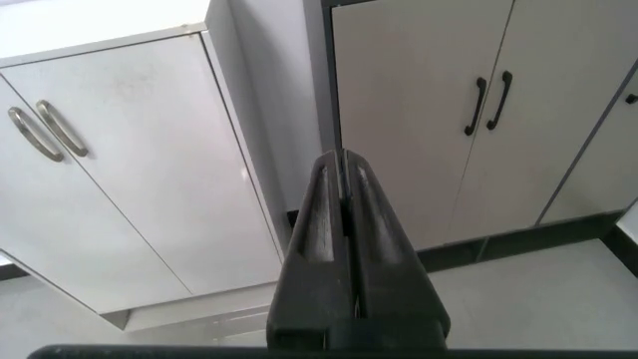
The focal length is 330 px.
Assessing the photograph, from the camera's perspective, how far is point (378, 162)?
674 millimetres

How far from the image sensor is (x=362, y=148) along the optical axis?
0.631 m
